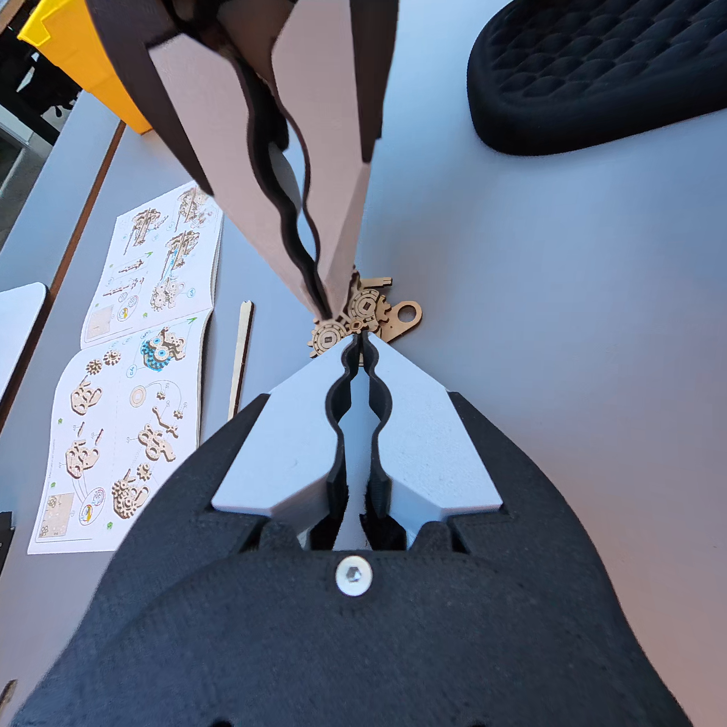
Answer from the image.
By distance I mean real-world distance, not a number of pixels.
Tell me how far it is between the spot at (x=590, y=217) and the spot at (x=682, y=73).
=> They're about 7.0 centimetres apart.
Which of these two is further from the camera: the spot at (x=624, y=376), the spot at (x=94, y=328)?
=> That's the spot at (x=94, y=328).
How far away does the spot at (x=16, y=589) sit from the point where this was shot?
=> The camera is 19.9 centimetres from the spot at (x=16, y=589).
